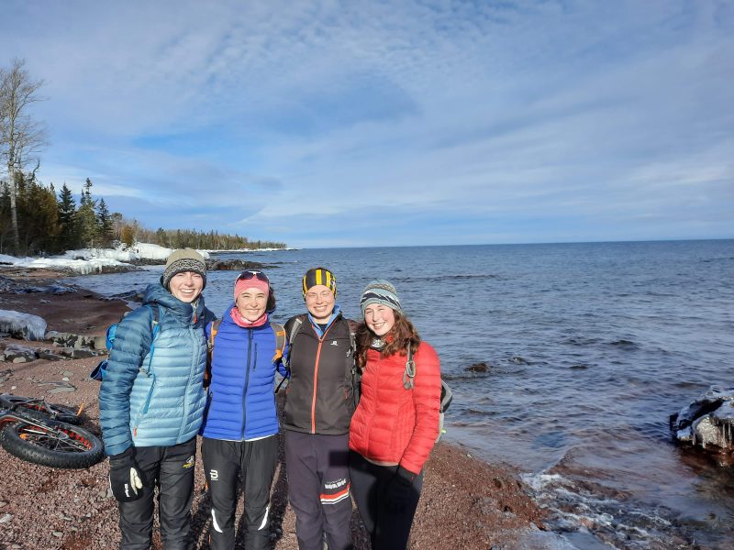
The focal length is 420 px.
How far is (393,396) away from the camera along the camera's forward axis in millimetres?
3256

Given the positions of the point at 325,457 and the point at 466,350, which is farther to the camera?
the point at 466,350

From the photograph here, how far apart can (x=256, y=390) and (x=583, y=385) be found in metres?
10.2

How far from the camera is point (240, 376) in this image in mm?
3330

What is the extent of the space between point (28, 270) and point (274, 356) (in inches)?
1668

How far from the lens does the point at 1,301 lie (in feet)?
62.0

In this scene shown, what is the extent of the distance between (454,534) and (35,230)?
2169 inches

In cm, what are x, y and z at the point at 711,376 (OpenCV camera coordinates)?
(928, 273, 1141)

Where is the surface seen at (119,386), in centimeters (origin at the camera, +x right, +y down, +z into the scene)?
(-174, 78, 298)

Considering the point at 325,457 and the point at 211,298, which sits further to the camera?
the point at 211,298

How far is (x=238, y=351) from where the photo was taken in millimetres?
3352

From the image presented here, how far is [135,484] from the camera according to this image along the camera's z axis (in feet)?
9.80

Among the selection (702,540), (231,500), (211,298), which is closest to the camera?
(231,500)

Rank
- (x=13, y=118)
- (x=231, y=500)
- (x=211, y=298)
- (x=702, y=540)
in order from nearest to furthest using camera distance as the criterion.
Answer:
(x=231, y=500), (x=702, y=540), (x=211, y=298), (x=13, y=118)

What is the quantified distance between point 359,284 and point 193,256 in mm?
36650

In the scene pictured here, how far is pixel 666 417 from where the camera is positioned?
883 centimetres

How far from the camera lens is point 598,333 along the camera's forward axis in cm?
1764

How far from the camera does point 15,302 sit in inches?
743

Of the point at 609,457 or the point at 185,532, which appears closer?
the point at 185,532

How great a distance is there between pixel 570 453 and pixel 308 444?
576 centimetres

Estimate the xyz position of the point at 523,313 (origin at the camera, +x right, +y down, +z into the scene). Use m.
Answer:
(8.51, 2.12, 23.05)

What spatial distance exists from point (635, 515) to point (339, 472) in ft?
14.5

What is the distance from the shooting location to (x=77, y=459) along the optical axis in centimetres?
479
